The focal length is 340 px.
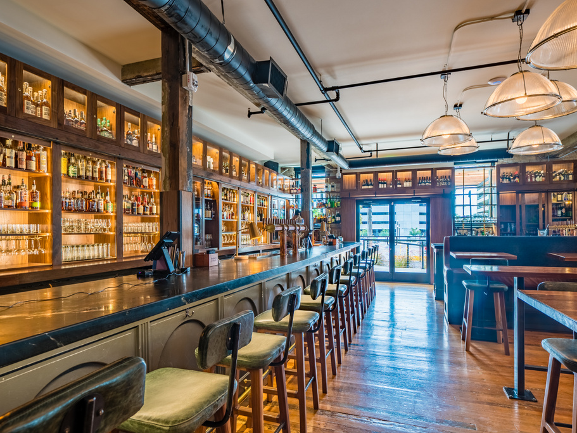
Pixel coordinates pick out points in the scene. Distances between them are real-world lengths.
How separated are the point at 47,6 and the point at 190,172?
2.01m

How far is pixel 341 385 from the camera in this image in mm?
3158

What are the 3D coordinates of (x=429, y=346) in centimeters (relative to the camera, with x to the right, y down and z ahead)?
(174, 160, 418)

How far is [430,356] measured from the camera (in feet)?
12.6

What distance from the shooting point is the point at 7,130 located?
10.4 feet

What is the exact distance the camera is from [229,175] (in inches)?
272

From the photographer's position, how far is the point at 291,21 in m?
3.53

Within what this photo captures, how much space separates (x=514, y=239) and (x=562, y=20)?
13.6 ft

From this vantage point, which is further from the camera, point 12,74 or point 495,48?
point 495,48

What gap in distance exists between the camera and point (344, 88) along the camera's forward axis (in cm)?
514

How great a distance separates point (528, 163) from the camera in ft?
28.0

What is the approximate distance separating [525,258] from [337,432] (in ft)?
14.9

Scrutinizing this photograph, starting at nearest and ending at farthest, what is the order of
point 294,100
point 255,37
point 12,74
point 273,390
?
point 273,390 < point 12,74 < point 255,37 < point 294,100

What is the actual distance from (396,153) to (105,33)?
26.0 ft

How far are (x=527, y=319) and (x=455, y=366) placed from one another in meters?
2.17

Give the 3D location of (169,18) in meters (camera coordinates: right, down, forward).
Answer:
(-0.86, -1.42, 2.44)

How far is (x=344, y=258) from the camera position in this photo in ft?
22.2

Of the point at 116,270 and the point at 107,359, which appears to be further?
the point at 116,270

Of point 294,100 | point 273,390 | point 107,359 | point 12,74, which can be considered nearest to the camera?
point 107,359

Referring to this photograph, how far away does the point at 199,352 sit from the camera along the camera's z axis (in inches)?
46.7

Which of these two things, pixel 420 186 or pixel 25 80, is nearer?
pixel 25 80

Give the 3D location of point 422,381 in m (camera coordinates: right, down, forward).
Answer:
(1.26, 1.55, 3.19)

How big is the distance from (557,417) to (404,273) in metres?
6.76
